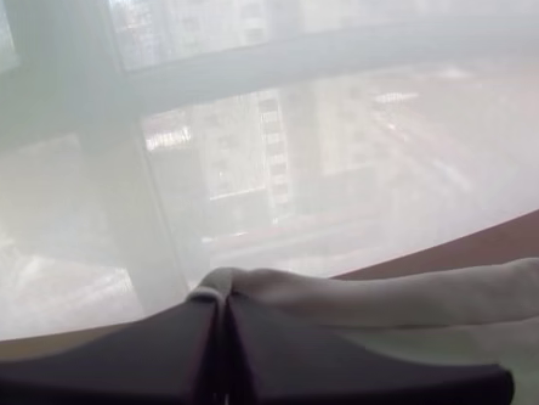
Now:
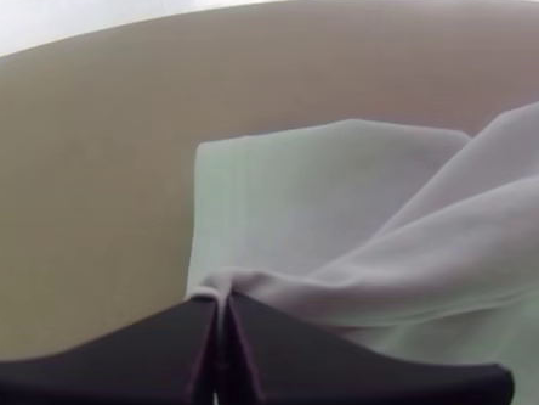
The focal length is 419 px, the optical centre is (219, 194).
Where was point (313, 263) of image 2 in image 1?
out of view
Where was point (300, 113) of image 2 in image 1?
out of view
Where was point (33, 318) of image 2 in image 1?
out of view
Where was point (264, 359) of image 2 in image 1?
on the gripper
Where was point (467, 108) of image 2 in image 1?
out of view
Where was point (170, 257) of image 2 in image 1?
out of view
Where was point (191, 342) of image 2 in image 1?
on the gripper
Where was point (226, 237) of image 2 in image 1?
out of view
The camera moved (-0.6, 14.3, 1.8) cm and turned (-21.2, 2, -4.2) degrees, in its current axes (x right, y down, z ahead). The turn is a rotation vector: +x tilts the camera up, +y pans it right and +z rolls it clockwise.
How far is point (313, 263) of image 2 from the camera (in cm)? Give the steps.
Same point in image 1: out of view, so can't triangulate
Depth ≈ 17.2 cm
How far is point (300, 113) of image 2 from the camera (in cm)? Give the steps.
Same point in image 1: out of view, so can't triangulate
Depth ≈ 26.7 cm
